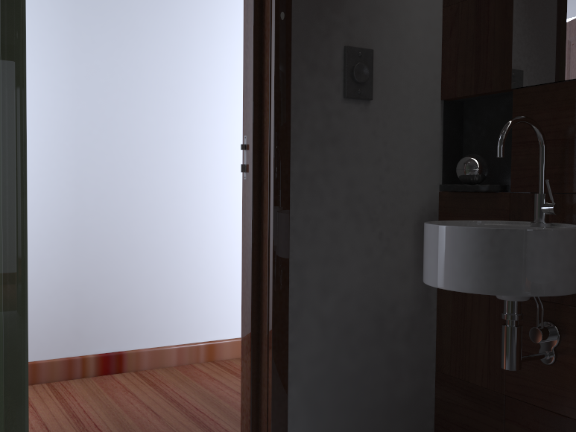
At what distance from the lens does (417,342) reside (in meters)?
2.30

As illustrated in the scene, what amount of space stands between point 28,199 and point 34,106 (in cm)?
44

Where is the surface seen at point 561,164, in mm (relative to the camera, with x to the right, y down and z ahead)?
(779, -148, 1896)

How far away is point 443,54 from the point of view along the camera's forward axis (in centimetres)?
230

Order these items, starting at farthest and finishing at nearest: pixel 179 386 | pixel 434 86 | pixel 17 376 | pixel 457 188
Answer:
pixel 179 386
pixel 434 86
pixel 457 188
pixel 17 376

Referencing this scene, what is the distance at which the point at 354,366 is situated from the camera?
2170 millimetres

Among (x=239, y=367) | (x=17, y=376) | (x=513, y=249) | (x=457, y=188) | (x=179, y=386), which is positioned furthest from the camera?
(x=239, y=367)

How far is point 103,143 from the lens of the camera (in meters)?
3.30

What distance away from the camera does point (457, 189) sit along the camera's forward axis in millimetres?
2107

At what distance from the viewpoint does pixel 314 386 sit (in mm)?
2093

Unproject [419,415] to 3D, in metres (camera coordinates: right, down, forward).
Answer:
(0.46, 0.70, 2.32)

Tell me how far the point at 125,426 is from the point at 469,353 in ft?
4.51

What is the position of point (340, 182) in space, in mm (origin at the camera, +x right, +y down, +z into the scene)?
(166, -106, 2110)

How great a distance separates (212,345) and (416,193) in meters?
1.78

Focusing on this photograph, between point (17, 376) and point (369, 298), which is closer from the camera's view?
point (17, 376)

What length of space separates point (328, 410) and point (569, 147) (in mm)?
1081

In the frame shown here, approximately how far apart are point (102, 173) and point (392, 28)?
68.4 inches

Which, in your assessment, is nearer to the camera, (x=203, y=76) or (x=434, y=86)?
(x=434, y=86)

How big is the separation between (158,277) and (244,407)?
1.50m

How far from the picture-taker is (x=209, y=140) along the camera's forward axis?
3586 millimetres

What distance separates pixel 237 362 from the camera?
3615 mm

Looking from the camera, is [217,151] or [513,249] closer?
[513,249]

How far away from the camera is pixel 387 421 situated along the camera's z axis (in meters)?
2.25
